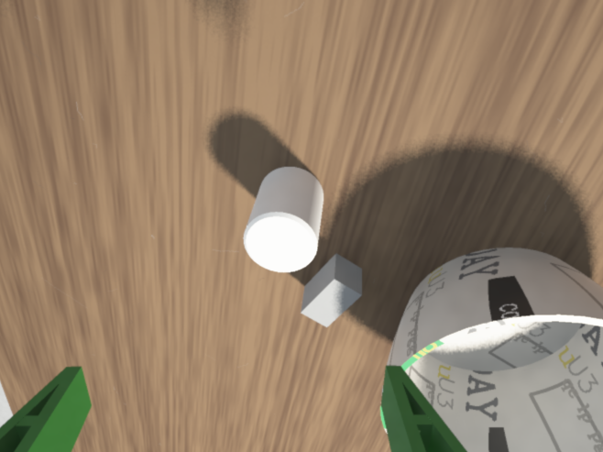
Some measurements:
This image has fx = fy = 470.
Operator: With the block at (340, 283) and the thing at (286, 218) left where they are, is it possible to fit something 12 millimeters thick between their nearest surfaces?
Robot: Yes.
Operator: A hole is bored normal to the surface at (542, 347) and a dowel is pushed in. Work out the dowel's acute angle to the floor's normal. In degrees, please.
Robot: 0
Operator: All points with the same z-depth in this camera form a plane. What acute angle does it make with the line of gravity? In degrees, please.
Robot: 55
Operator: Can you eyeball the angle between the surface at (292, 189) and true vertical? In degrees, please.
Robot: 0
